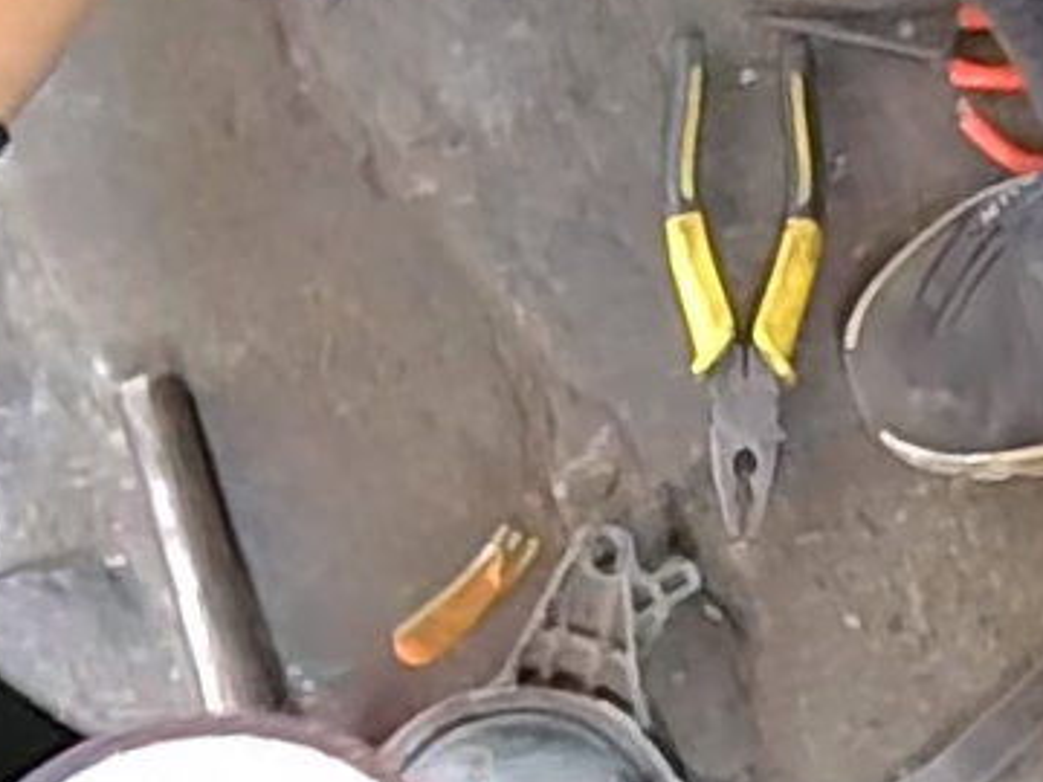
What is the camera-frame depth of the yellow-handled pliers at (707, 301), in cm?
67.5
